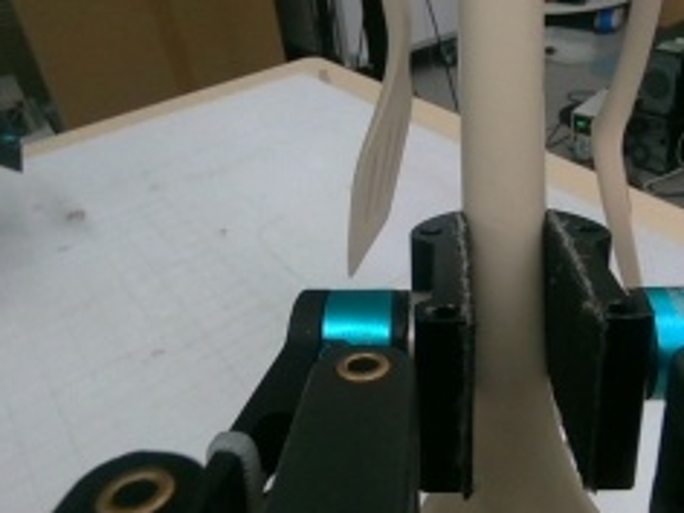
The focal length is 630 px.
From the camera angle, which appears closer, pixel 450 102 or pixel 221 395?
pixel 221 395

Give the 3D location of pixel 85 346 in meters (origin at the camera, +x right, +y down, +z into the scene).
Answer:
(-0.173, 0.062, 0.467)

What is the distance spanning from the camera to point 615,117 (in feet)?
0.82

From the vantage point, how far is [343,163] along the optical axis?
0.64m

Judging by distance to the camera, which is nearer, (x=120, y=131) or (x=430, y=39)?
(x=120, y=131)

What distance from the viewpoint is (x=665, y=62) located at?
152.6cm

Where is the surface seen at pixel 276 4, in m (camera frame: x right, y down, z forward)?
(-0.250, -1.003, 2.546)

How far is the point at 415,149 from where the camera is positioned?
635 mm

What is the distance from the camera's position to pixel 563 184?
0.55 meters

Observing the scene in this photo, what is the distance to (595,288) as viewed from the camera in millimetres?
77

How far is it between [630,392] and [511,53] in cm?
5.6

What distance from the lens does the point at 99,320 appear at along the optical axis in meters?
0.49

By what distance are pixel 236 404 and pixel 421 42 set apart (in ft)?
7.63

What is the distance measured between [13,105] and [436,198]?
2.13m

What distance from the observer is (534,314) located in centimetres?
10.5

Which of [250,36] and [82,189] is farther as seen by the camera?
[250,36]

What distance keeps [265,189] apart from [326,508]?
0.57 metres

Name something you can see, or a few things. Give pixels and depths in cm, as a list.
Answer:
- handle (499, 71): 9.8 cm
